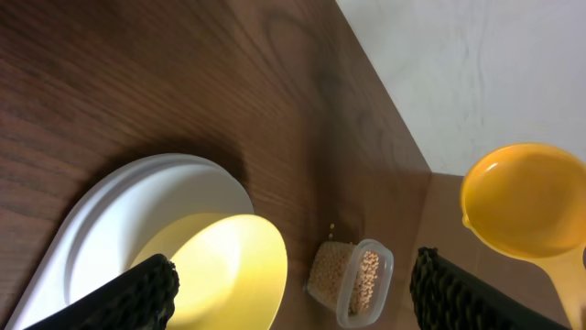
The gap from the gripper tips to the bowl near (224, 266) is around 6.6 inches.
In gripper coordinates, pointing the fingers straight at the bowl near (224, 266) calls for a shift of 2.3 inches left and 4.3 inches down.
